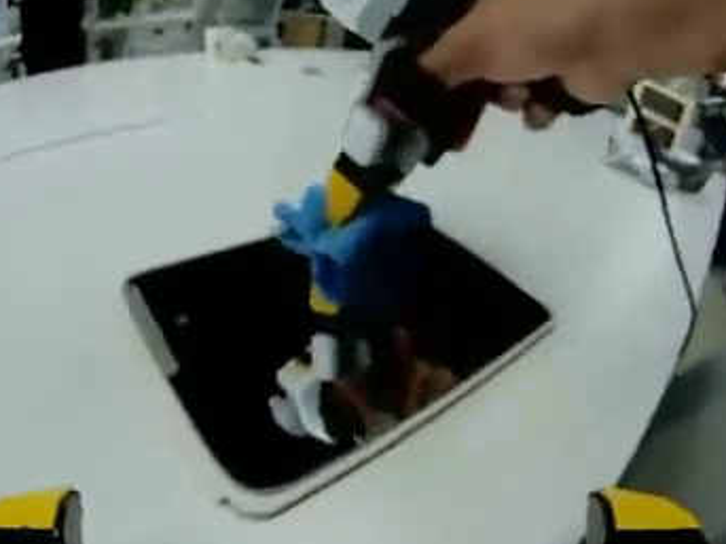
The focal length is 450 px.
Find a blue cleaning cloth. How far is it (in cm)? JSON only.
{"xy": [363, 261], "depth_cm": 26.3}
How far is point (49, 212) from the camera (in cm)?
31.6
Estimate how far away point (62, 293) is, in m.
0.242
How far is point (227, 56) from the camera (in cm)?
91.7
